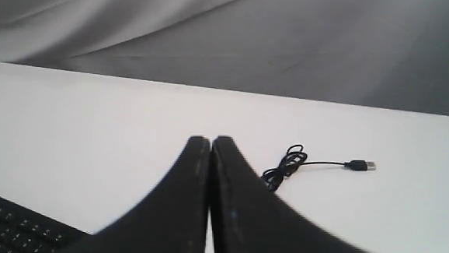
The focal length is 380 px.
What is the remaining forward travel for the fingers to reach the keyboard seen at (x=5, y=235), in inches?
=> 10.2
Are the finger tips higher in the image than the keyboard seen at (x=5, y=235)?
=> yes
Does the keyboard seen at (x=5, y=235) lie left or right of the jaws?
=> left
